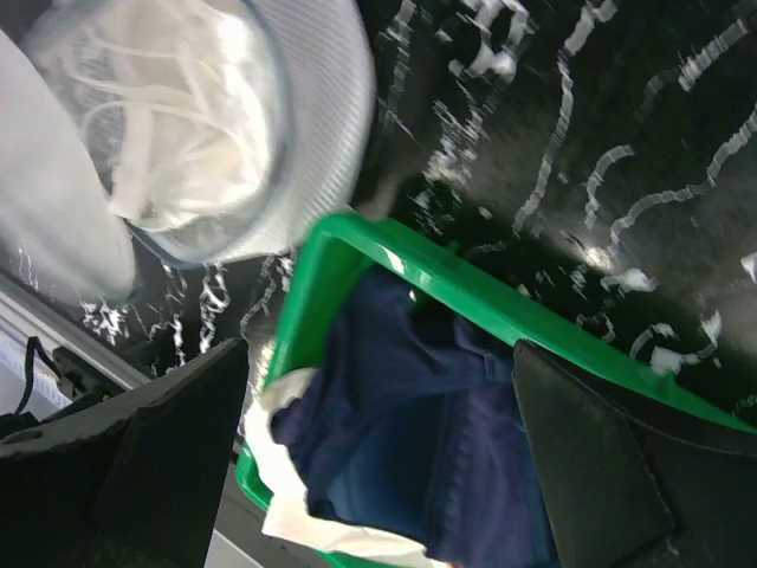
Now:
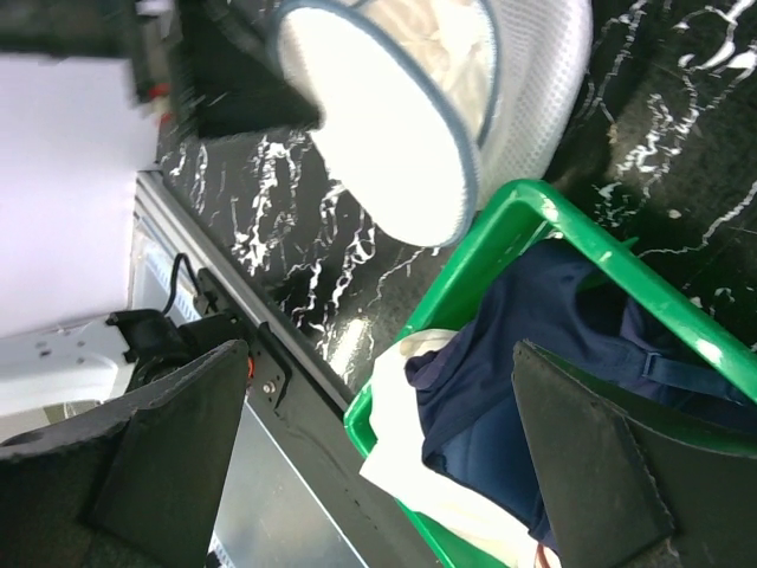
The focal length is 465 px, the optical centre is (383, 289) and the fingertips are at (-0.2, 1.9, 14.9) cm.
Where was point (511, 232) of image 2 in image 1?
[338, 262]
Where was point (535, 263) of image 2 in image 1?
[368, 289]
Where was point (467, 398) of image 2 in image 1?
[334, 440]
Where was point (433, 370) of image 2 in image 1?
[293, 425]
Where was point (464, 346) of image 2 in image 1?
[316, 391]
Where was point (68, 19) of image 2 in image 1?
out of view
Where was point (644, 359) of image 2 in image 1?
[482, 363]
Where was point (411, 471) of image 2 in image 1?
[307, 521]
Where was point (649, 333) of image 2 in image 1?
[481, 338]
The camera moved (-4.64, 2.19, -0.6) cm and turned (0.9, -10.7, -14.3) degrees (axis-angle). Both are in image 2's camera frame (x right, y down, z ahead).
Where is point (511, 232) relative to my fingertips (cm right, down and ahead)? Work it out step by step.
In image 1: (338, 262)
Lens distortion: small
Without the rotation = (338, 262) rotated by (-0.9, 10.7, 14.3) degrees = (431, 270)
Shift in x = 431 - 511 = -80 px
Pixels from centre = 431 - 383 = 48 px
Depth = (focal length · move right - pixels from centre · move ahead) / shift = (465 · (-4.64) - 48 · (-0.6)) / (-80) = (-2157.6 - (-28.8)) / (-80) = -2128.8 / (-80) = 26.6 cm
Right of the camera = (x - centre x) · depth / focal length = (511 - 383) · 26.6 / 465 = 7.3 cm
Down from the camera = (y - centre y) · depth / focal length = (232 - 289) · 26.6 / 465 = -3.3 cm
From the fingertips = (right, down, depth) - fingertips = (7.3, -3.3, 26.6) - (-0.2, 1.9, 14.9) = (7.5, -5.2, 11.7) cm
Between the fingers? no
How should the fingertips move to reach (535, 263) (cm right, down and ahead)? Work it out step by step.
In image 1: (368, 289)
Lens distortion: small
Without the rotation = (368, 289) rotated by (-0.9, 10.7, 14.3) degrees = (454, 303)
Shift in x = 454 - 535 = -81 px
Pixels from centre = 454 - 383 = 71 px
Depth = (focal length · move right - pixels from centre · move ahead) / shift = (465 · (-4.64) - 71 · (-0.6)) / (-81) = (-2157.6 - (-42.6)) / (-81) = -2115 / (-81) = 26.1 cm
Right of the camera = (x - centre x) · depth / focal length = (535 - 383) · 26.1 / 465 = 8.5 cm
Down from the camera = (y - centre y) · depth / focal length = (263 - 289) · 26.1 / 465 = -1.5 cm
From the fingertips = (right, down, depth) - fingertips = (8.5, -1.5, 26.1) - (-0.2, 1.9, 14.9) = (8.7, -3.4, 11.2) cm
Between the fingers? no
